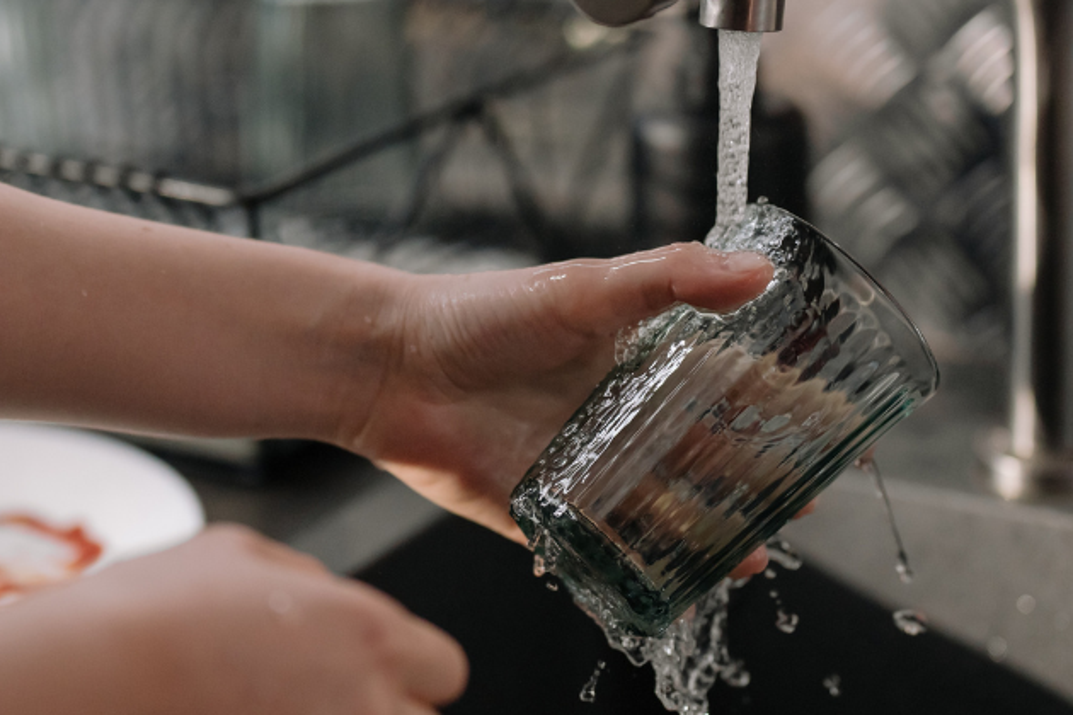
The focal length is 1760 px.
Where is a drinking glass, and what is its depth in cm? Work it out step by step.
Location: (719, 428)
Opposite edges: (562, 581), (876, 285)
Size in the image = sqrt((876 - 562)^2 + (581 - 285)^2) = 432 px
Real size ≈ 12.3 cm
Distance = focal length * real size / size in the image = 1760 * 12.3 / 432 = 50.1 cm
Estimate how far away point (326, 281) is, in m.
0.626
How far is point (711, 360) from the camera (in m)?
0.507
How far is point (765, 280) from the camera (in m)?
0.508
